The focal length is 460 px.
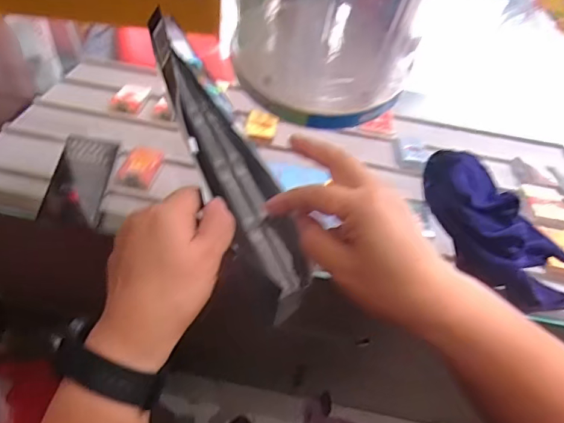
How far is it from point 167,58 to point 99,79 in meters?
0.672

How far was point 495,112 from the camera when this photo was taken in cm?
115.8

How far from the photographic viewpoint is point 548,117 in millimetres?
1072

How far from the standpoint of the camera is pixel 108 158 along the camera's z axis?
0.457 metres

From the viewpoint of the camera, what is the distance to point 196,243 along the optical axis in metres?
0.287

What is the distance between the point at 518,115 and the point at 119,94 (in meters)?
0.899

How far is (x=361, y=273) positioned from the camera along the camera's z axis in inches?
10.92

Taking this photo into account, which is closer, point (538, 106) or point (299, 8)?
point (299, 8)

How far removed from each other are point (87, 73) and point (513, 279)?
2.985 feet

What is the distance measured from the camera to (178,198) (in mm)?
305

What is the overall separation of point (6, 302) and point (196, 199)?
0.751 meters

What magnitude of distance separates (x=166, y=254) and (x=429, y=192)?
0.296m

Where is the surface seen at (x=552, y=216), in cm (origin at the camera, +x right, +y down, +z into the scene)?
(43.7, 0.9, 78.6)

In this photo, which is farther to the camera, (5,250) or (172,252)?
(5,250)

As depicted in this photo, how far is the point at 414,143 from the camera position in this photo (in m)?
0.902

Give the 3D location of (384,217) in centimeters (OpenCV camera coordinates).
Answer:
(5.9, 0.3, 27.5)

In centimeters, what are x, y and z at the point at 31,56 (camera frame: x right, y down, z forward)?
(-58.8, -36.4, 103.9)

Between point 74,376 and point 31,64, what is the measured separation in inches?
40.26

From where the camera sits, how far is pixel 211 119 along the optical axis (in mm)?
379

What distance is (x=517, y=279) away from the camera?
0.429 metres

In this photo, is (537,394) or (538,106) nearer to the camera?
(537,394)

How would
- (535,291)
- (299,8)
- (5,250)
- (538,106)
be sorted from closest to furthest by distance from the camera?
1. (535,291)
2. (299,8)
3. (5,250)
4. (538,106)

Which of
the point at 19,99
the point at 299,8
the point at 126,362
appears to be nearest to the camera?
the point at 126,362
